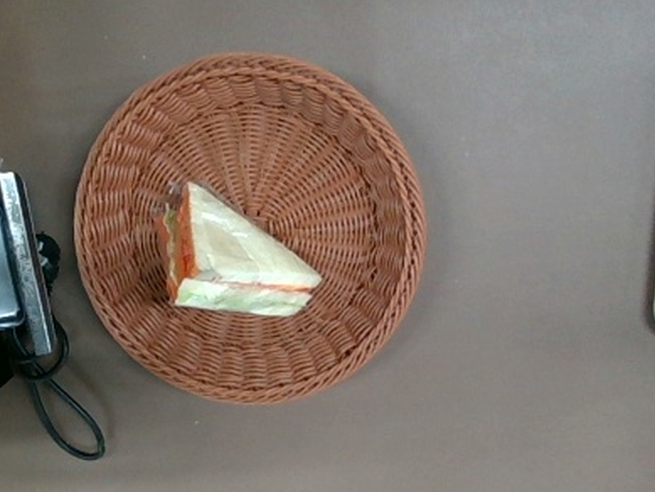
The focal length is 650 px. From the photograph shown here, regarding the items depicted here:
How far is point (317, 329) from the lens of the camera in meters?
0.598

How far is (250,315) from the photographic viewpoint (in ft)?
1.965

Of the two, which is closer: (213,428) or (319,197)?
(319,197)

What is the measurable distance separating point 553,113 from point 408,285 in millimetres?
196

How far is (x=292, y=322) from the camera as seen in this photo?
1.977ft

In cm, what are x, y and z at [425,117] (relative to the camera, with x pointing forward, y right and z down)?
(58.7, 8.3, -11.0)

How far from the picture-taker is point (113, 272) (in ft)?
1.851

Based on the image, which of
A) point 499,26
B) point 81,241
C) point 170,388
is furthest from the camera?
point 170,388

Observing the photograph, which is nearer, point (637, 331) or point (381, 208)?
point (381, 208)

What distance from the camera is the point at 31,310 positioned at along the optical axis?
523 millimetres

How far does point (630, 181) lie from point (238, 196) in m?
0.346

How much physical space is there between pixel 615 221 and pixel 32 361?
0.551m

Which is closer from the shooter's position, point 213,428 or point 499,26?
point 499,26

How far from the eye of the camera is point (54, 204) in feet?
1.926

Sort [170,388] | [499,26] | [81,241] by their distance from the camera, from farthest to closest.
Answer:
1. [170,388]
2. [499,26]
3. [81,241]

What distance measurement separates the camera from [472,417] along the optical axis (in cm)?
63.9

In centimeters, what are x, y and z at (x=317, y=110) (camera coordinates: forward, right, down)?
(55.2, -0.9, -11.0)

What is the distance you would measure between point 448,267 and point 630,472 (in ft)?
0.938

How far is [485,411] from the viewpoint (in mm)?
639

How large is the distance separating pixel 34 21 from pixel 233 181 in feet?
0.709

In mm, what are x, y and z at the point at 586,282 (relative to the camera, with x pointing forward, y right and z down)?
(618, 238, 35)

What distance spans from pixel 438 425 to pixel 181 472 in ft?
0.867

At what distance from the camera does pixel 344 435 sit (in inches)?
25.13
